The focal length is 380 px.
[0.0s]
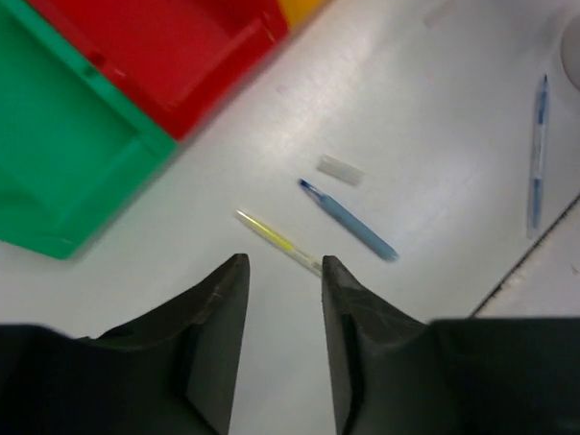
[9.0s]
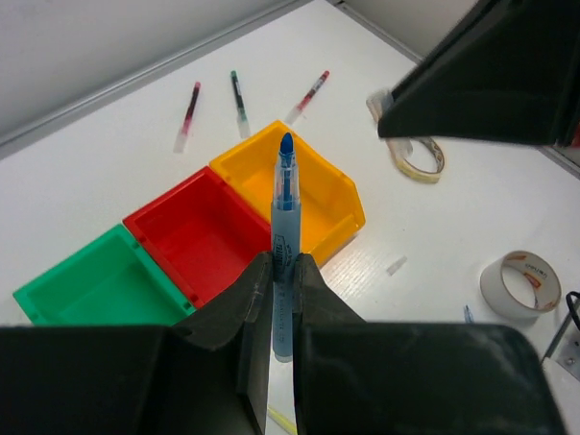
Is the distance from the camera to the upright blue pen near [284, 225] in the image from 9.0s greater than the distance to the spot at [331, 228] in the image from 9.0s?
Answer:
no
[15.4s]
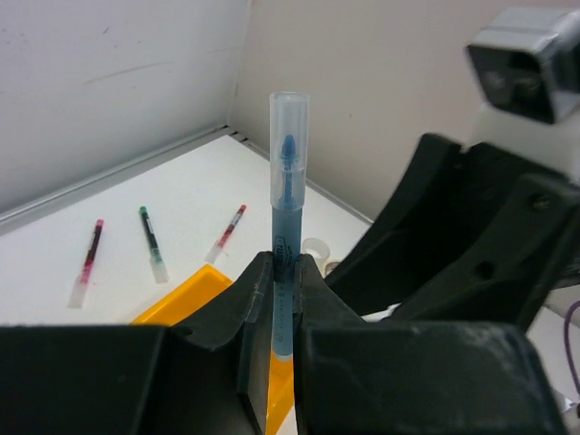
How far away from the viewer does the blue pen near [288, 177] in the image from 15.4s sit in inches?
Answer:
It's roughly 4.8 inches from the lens.
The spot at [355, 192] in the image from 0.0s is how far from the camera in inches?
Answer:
I'd say 12.7 inches.
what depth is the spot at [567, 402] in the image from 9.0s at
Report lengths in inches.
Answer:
It's roughly 17.4 inches from the lens.
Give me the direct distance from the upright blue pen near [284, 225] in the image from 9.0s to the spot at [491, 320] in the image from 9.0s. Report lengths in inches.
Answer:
roughly 18.2 inches
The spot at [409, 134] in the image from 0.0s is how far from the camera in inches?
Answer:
It's roughly 12.7 inches from the lens.
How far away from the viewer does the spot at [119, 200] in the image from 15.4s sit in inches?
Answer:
Somewhere near 23.1 inches.
